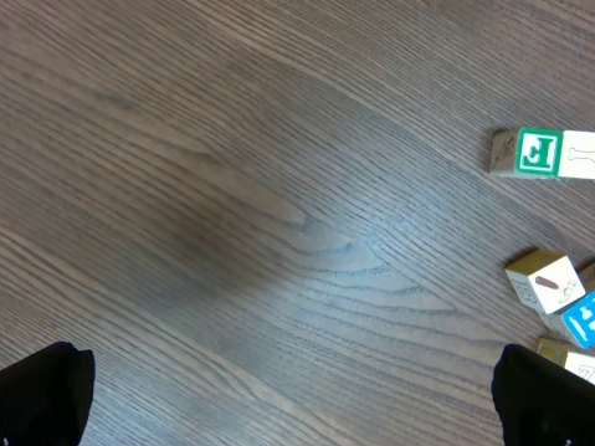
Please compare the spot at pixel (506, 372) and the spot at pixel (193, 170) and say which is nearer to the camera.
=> It's the spot at pixel (506, 372).
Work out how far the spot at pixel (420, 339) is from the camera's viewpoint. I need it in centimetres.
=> Somewhere near 30.8 centimeters.
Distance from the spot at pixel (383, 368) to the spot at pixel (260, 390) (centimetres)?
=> It comes to 9.4 centimeters.
